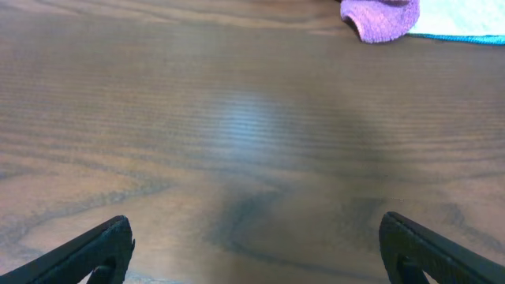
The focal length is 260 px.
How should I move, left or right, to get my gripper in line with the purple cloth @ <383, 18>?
I'd say right.
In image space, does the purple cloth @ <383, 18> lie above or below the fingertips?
The purple cloth @ <383, 18> appears above the fingertips in the 2D image.
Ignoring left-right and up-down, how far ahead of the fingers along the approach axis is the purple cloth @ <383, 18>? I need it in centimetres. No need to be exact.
It's 22 cm.
